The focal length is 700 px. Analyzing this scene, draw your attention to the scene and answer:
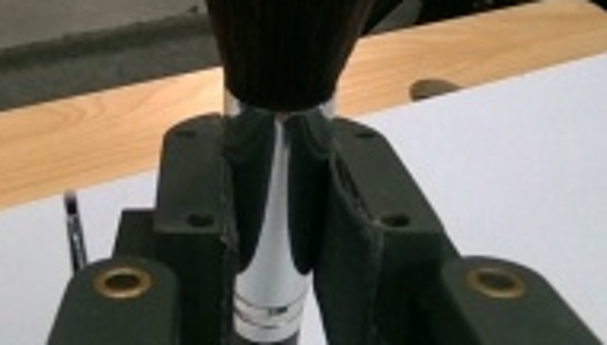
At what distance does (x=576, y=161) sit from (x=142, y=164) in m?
0.276

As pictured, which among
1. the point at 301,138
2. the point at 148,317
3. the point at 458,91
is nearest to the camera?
the point at 148,317

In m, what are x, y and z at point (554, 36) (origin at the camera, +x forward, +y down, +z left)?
(0.620, -0.116, -0.210)

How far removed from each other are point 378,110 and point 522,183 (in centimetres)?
10.8

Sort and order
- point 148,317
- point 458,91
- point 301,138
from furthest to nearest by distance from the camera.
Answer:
point 458,91, point 301,138, point 148,317

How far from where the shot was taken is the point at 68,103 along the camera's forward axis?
0.434 meters

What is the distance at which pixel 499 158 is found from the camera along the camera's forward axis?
459 mm

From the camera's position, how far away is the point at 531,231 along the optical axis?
1.366 feet

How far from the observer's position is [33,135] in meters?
0.407

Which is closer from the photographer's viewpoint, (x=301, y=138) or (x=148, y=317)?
(x=148, y=317)

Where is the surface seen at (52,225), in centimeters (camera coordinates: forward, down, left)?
(34.1, 2.7, 12.8)

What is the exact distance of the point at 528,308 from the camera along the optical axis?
2.74 inches

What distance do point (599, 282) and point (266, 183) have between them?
1.157 feet

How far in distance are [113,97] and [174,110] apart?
4.2 cm

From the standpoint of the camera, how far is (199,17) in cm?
158.8

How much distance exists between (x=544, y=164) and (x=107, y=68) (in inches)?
43.35

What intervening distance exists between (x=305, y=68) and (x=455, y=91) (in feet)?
1.426

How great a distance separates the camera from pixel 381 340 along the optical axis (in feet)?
0.267

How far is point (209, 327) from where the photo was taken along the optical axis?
7.8 centimetres

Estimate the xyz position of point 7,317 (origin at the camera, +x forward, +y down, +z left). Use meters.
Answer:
(0.301, 0.066, 0.133)

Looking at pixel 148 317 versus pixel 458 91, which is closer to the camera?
pixel 148 317

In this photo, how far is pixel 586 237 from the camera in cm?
42.3
